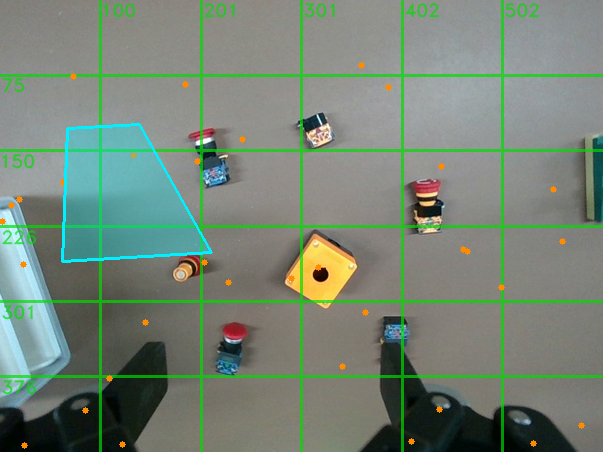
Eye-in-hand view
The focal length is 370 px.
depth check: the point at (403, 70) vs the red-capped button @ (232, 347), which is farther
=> The red-capped button @ (232, 347)
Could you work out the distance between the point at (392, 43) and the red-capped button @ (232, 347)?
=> 501 millimetres
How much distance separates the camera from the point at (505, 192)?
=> 531 millimetres
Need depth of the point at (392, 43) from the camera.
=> 490 millimetres
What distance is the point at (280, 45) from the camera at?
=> 495 millimetres
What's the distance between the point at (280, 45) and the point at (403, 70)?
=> 172 millimetres
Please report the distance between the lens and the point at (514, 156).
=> 519 millimetres
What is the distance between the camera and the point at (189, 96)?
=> 513 millimetres
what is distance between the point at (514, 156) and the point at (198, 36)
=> 475 millimetres
